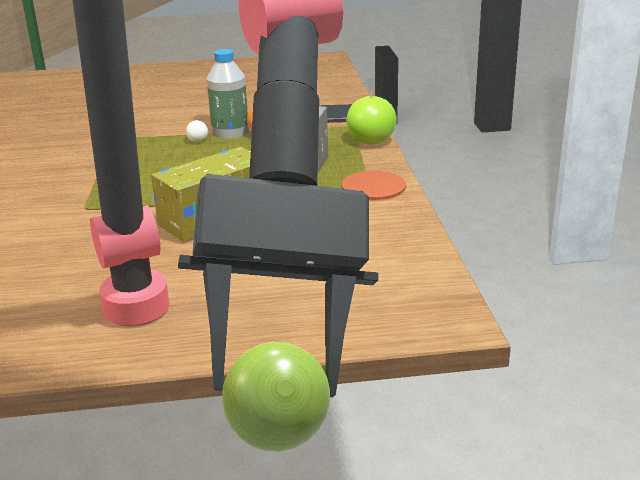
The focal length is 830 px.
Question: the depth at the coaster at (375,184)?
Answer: 1.16 m

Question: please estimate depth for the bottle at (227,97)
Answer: 1.31 m

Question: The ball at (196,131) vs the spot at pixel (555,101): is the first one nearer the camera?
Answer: yes

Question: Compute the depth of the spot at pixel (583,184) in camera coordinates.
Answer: 2.38 m

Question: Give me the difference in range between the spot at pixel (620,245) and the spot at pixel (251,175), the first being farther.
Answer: 2.05 m

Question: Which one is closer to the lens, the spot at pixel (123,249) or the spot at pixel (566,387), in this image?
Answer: the spot at pixel (123,249)

